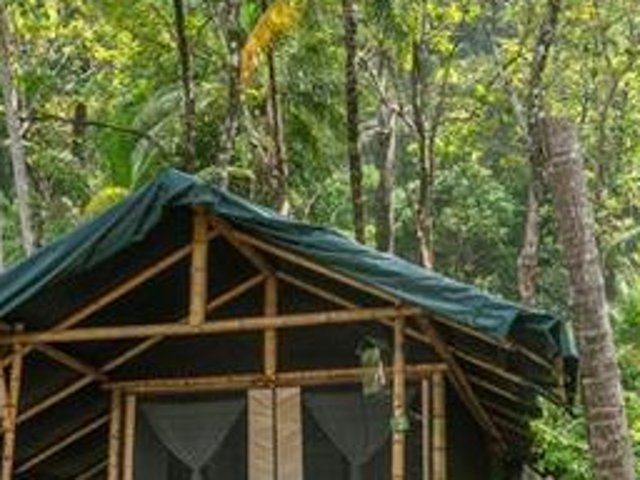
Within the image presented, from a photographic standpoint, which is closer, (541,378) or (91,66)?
(541,378)

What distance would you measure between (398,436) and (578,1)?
10.2 meters

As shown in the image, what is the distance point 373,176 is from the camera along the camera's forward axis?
86.1 feet

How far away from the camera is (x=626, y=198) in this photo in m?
21.3

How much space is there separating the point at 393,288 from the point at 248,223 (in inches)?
40.4

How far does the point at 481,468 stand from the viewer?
10769 mm

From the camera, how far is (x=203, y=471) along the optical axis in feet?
30.1

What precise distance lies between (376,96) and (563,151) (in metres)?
9.89

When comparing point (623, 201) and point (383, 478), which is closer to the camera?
point (383, 478)

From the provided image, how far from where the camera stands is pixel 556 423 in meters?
9.34

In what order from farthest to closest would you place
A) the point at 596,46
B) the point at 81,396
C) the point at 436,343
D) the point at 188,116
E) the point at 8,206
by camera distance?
the point at 8,206
the point at 596,46
the point at 188,116
the point at 81,396
the point at 436,343

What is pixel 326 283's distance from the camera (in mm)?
8970

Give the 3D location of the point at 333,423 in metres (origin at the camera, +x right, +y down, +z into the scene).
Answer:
(0.10, 1.33, 8.93)

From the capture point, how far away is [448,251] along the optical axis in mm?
28318

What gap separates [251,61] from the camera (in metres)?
14.1

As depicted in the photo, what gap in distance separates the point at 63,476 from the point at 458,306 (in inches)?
224

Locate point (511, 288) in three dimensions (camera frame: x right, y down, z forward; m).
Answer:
(4.29, 1.10, 27.87)

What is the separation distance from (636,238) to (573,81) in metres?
10.6

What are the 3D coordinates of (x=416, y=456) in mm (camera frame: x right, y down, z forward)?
(704, 1578, 8992)

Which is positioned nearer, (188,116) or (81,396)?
(81,396)

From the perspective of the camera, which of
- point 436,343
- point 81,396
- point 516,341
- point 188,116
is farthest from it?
point 188,116

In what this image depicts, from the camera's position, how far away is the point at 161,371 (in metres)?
9.54

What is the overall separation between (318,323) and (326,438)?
0.96m
